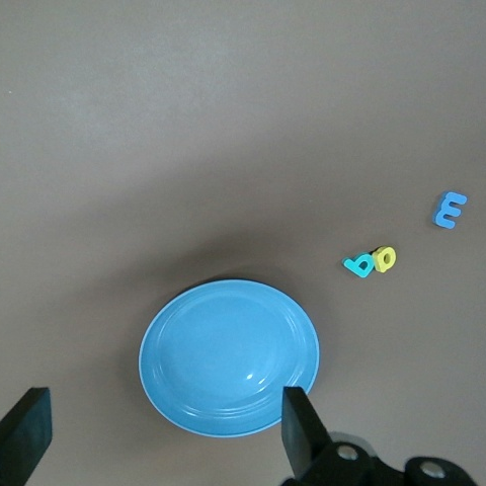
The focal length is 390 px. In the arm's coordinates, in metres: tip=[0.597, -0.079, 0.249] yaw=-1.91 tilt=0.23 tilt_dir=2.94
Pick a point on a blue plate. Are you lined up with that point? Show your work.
Blue plate: at (222, 349)
Spot straight below the gripper: (174, 231)
Error right in the image ≈ 0.049 m
Error up in the image ≈ -0.139 m
Image right, in the arm's axes = (cos(yaw), sin(yaw)) = (cos(-1.91), sin(-1.91)) = (-0.333, -0.943)
Image up, in the arm's axes = (-sin(yaw), cos(yaw)) = (0.943, -0.333)
Move = error right × image right + error up × image up = 0.049 × (-0.333, -0.943) + (-0.139) × (0.943, -0.333) = (-0.147, 0.000) m
Goal = tip + move = (0.597, -0.079) + (-0.147, 0.000) = (0.450, -0.079) m
Length of the move = √((-0.147)² + 0.000²) = 0.147 m
Lined up (within 0.02 m)? 0.147 ≥ 0.02, so no
